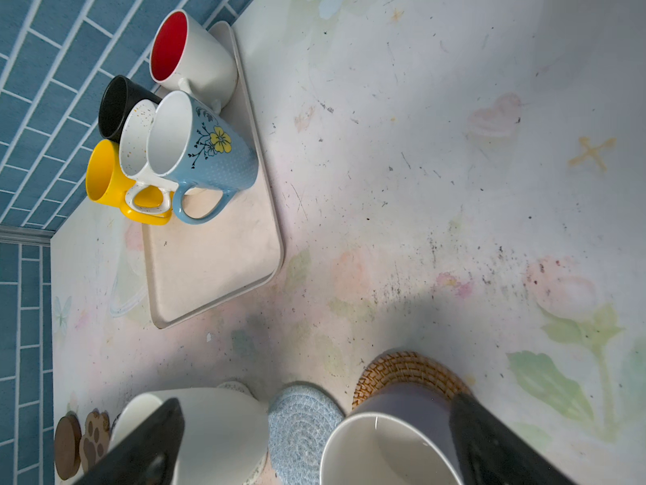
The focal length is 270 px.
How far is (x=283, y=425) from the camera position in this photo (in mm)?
284

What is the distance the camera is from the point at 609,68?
20.1 centimetres

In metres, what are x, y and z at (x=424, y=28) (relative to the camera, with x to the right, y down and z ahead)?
(0.096, -0.190, 0.271)

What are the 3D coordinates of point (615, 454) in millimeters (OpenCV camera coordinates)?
(184, 124, 171)

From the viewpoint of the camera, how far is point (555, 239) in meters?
0.202

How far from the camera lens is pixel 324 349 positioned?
0.910 ft

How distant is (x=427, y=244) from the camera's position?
9.56 inches

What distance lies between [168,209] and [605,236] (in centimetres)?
45.1

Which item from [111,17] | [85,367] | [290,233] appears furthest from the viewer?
[85,367]

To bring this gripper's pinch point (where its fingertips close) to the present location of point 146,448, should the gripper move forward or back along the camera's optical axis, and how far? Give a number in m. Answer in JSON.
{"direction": "back", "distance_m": 0.023}

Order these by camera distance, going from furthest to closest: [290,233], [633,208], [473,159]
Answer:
[290,233], [473,159], [633,208]

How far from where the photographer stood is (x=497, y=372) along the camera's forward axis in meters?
0.206

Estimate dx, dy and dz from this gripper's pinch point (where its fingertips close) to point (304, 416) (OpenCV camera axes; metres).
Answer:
(-0.015, 0.113, 0.181)

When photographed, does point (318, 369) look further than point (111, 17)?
No

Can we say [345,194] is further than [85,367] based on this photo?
No

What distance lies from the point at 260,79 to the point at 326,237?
0.234m

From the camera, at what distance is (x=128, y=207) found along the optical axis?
35.1 centimetres

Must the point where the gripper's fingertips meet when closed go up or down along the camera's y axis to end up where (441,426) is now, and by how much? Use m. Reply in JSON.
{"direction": "down", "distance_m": 0.048}

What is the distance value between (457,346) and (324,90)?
282 millimetres

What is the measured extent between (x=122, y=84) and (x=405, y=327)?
46.0 cm

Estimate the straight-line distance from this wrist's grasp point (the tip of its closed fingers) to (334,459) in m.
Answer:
0.117

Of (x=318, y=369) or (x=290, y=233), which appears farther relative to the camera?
(x=290, y=233)

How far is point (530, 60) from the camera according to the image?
225 mm

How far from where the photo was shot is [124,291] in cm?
49.0

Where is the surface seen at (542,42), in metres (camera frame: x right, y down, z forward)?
(0.169, -0.145, 0.223)

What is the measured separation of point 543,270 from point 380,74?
0.730 ft

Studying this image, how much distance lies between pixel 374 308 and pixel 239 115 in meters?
0.305
